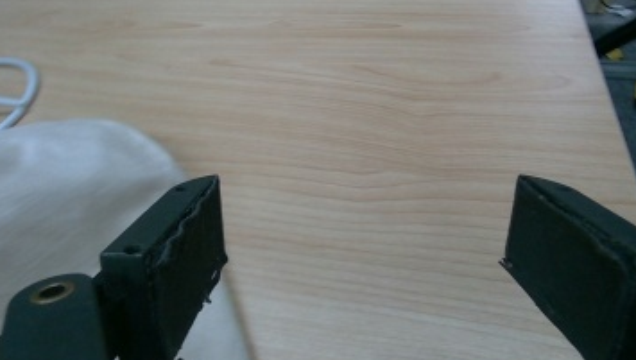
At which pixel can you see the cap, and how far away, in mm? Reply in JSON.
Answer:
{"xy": [43, 190], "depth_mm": 203}

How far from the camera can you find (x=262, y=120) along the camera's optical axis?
25.7 centimetres

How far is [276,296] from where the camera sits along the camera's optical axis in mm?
179

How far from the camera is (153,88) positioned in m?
0.298

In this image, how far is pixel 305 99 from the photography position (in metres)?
0.264

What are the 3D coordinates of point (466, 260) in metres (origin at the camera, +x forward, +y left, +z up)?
(0.176, -0.068, -0.037)

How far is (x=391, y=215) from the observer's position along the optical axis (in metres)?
0.197

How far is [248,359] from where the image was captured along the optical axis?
0.163 m

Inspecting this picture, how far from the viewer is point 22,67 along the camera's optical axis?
1.107ft

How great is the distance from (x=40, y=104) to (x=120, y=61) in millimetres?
68

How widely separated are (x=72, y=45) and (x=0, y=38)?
9.2cm

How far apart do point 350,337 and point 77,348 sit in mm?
127

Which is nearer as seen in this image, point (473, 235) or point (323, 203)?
point (473, 235)

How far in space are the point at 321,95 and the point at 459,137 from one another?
9.5 centimetres

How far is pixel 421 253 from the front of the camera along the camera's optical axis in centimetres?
18.1

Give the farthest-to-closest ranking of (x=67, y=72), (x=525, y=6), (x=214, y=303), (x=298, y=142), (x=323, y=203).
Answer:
(x=67, y=72) > (x=525, y=6) > (x=298, y=142) > (x=323, y=203) > (x=214, y=303)

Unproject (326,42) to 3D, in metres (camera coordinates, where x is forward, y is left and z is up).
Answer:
(0.305, -0.007, 0.109)

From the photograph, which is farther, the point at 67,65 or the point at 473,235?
the point at 67,65
